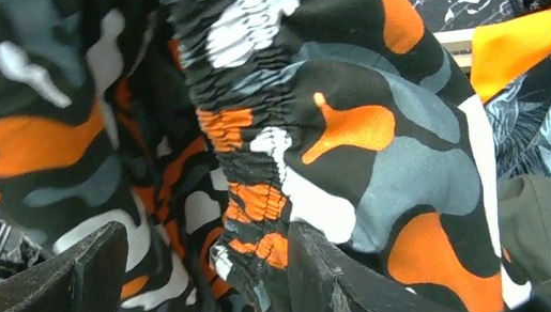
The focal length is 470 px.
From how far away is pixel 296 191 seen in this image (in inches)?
5.58

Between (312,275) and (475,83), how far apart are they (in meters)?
0.351

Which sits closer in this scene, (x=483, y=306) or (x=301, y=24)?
(x=301, y=24)

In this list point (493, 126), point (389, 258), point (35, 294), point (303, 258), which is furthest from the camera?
point (493, 126)

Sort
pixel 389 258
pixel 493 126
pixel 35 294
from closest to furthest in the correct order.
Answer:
1. pixel 35 294
2. pixel 389 258
3. pixel 493 126

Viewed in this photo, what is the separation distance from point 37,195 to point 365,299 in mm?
108

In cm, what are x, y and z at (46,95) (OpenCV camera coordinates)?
(-6.5, -1.7, 12.6)

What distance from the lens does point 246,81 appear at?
13.7 centimetres

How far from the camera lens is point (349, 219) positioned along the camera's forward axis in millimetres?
135

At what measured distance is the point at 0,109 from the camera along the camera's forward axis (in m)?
0.119

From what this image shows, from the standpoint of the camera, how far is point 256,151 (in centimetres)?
14.4

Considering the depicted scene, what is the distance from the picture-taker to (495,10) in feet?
1.510

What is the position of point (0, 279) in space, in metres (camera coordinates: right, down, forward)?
(-0.275, 0.123, 0.431)

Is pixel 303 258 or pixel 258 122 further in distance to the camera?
pixel 258 122

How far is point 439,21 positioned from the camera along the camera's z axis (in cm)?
48.3

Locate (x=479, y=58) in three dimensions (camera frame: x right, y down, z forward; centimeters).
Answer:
(16.4, -7.9, 39.7)

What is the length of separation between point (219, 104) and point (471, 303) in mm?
103

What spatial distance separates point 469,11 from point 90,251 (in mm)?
461

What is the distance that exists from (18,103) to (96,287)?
0.056 metres

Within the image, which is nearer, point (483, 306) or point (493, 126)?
point (483, 306)

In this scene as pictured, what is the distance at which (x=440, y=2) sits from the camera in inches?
19.46

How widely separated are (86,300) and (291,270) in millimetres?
60

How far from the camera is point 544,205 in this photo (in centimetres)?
29.1
